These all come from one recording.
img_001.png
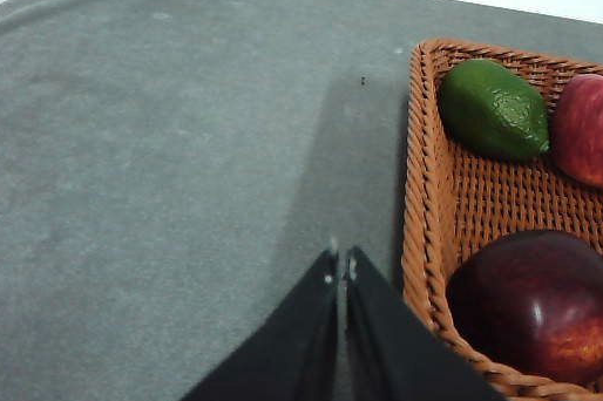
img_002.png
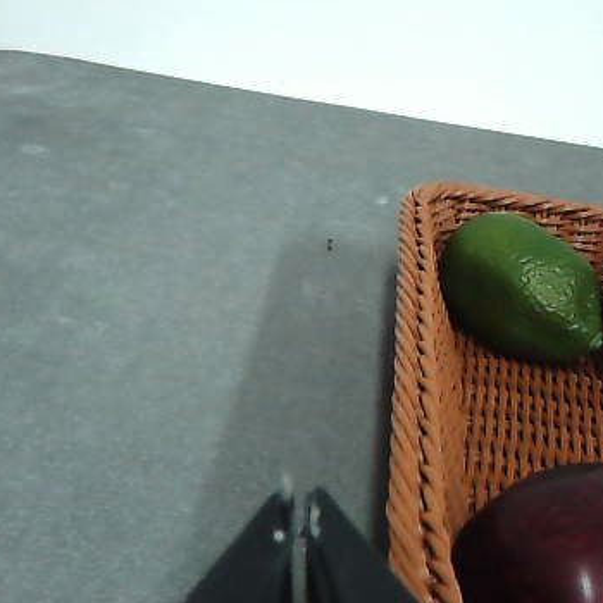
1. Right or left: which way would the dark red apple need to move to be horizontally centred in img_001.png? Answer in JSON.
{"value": "left"}
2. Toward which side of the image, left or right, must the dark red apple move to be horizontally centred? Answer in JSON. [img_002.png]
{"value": "left"}
